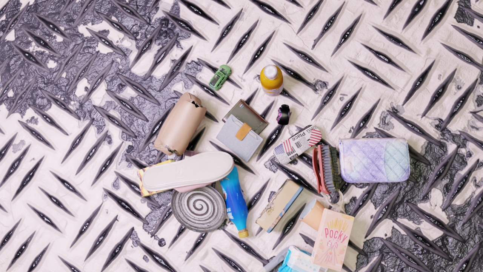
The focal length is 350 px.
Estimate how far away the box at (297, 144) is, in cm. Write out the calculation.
Edge pixels: (276, 159), (319, 129)
Actual span ≈ 16.2 cm
Apparent span = sqrt((319 - 276)^2 + (159 - 129)^2) = 52 px
Distance = focal length * actual span / apparent span = 350 * 16.2 / 52 = 109.0 cm
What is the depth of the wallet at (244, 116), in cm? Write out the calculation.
Edge pixels: (231, 108), (259, 134)
Actual span ≈ 12.2 cm
Apparent span = sqrt((259 - 231)^2 + (134 - 108)^2) = 38 px
Distance = focal length * actual span / apparent span = 350 * 12.2 / 38 = 112.4 cm
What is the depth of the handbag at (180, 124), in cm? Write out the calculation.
Edge pixels: (196, 96), (164, 153)
Actual span ≈ 20.1 cm
Apparent span = sqrt((196 - 164)^2 + (153 - 96)^2) = 65 px
Distance = focal length * actual span / apparent span = 350 * 20.1 / 65 = 108.2 cm
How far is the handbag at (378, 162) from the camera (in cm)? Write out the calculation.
Edge pixels: (339, 161), (409, 159)
Actual span ≈ 20.7 cm
Apparent span = sqrt((409 - 339)^2 + (161 - 159)^2) = 70 px
Distance = focal length * actual span / apparent span = 350 * 20.7 / 70 = 103.5 cm
